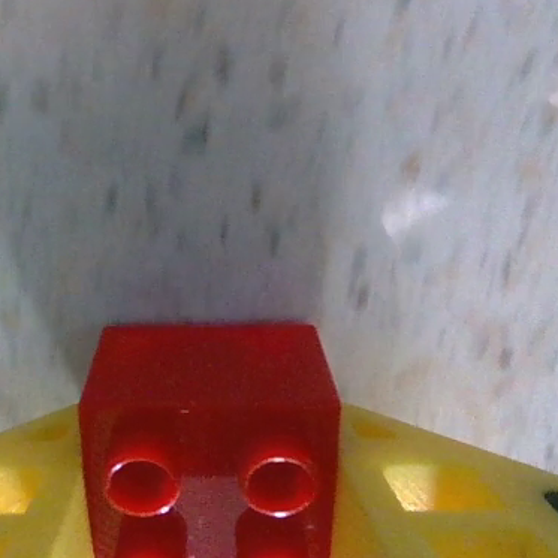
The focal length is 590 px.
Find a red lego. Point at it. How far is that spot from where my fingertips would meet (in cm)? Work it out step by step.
Where the fingertips would meet: at (211, 434), depth ≈ 9.3 cm
Red lego: at (211, 421), depth ≈ 7.0 cm
Ahead = object depth - fingertip depth = 7.0 - 9.3 = -2.3 cm
Right of the fingertips ≈ 0.0 cm
Down from the fingertips ≈ -1.0 cm
Straight-line distance = √(ahead² + right² + down²) = √((-2.3)² + 0.0² + (-1.0)²) = 2.5 cm
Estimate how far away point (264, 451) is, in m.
0.07
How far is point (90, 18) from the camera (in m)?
0.07
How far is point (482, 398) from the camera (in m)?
0.10
